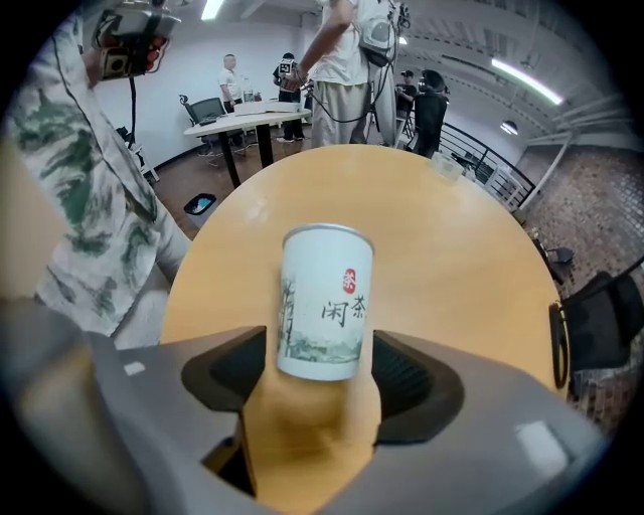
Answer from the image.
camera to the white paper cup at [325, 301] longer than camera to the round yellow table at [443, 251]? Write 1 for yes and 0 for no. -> 0
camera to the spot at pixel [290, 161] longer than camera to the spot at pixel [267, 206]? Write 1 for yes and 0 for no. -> 1
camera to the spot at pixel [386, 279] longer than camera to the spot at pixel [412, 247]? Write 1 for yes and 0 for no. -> 0
